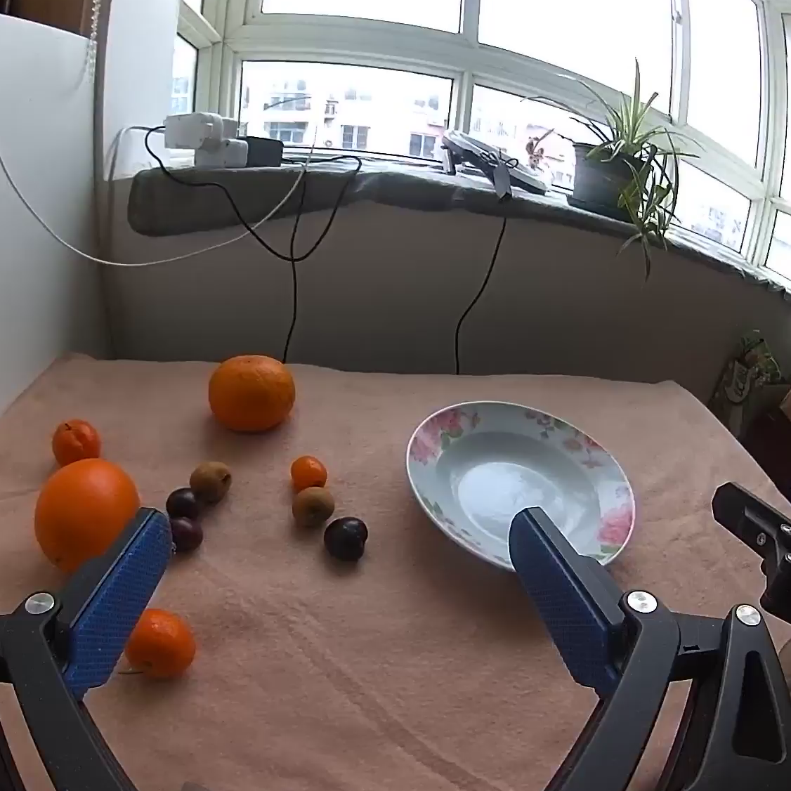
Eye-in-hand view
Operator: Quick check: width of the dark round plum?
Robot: 26 mm
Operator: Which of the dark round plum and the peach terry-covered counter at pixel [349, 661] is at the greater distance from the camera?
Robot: the dark round plum
